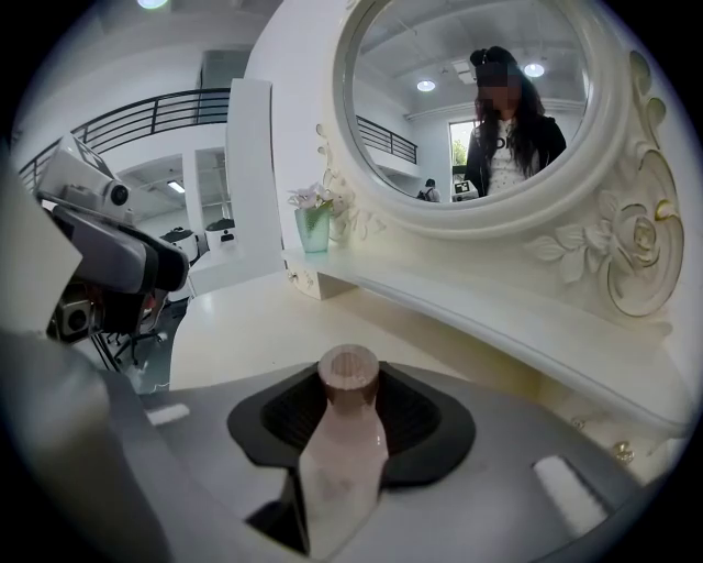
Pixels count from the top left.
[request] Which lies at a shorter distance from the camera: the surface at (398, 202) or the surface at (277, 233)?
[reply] The surface at (398, 202)
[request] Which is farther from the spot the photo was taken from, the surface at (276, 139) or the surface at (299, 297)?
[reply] The surface at (276, 139)
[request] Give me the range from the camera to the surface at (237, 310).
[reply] 0.329 m
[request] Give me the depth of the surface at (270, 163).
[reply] 0.800 m
